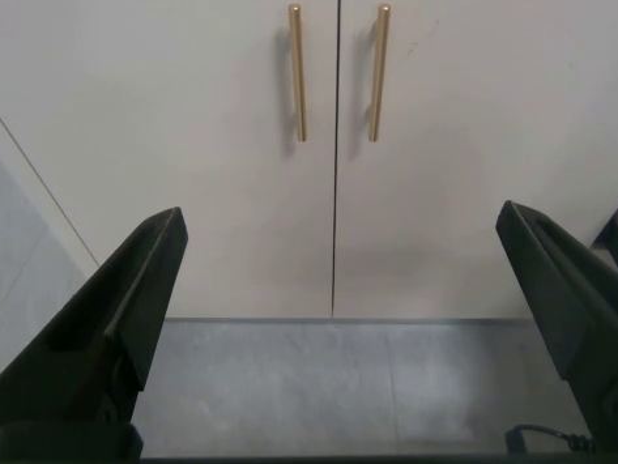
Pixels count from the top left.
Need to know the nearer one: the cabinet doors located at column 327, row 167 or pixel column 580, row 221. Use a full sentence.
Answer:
Of the cabinet doors located at column 327, row 167 and pixel column 580, row 221, the shallower in depth is the cabinet doors located at column 327, row 167.
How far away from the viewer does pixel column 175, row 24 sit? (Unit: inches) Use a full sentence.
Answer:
Seen from the camera, pixel column 175, row 24 lies at a depth of 15.1 in.
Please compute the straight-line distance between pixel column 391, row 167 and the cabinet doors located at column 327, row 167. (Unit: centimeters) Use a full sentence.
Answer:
Between pixel column 391, row 167 and the cabinet doors located at column 327, row 167, the distance is 7.8 cm.
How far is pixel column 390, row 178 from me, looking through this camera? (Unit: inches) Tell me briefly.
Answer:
Pixel column 390, row 178 is at a depth of 21.0 in.
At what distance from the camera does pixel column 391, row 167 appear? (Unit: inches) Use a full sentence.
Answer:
The camera sees pixel column 391, row 167 at a depth of 20.5 in.
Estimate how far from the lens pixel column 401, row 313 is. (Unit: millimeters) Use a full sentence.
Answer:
From where the picture was taken, pixel column 401, row 313 is about 786 mm away.
